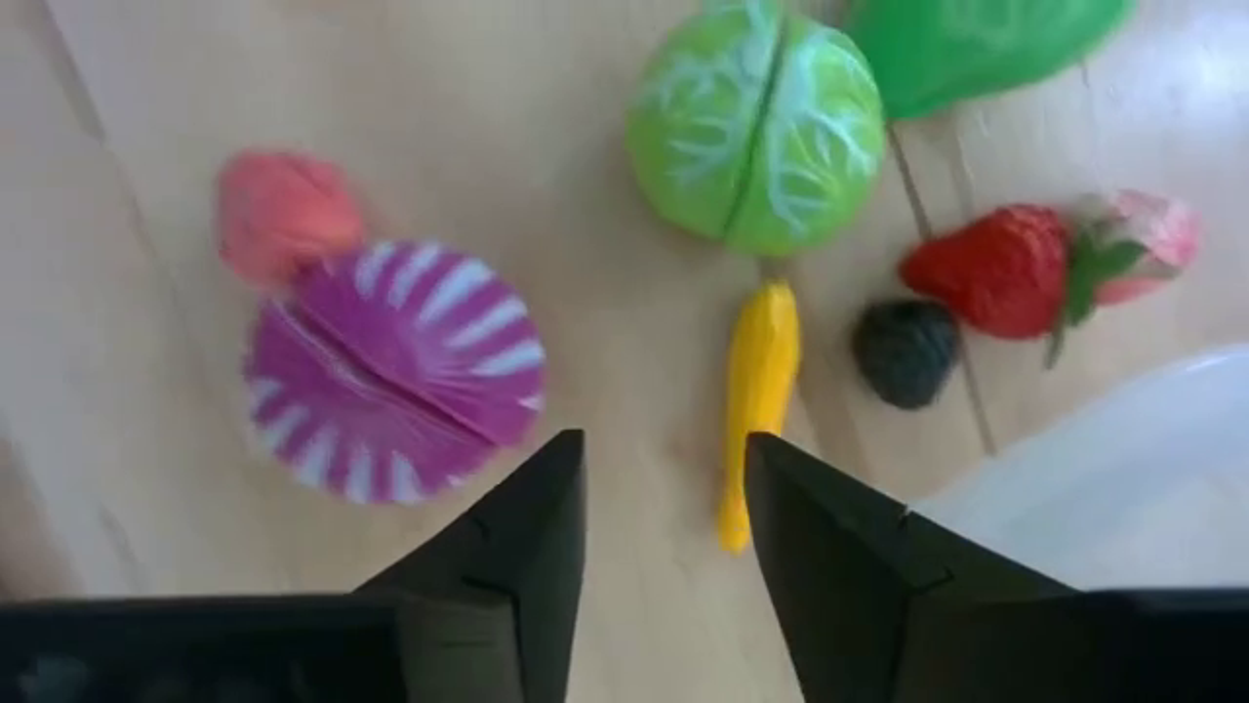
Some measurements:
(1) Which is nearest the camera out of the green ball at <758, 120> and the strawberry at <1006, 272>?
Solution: The green ball
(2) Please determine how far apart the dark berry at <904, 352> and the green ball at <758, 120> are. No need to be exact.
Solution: 7 cm
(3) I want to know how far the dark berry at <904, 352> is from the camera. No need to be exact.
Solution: 15 cm
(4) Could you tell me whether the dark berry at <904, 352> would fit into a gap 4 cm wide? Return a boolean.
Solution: True
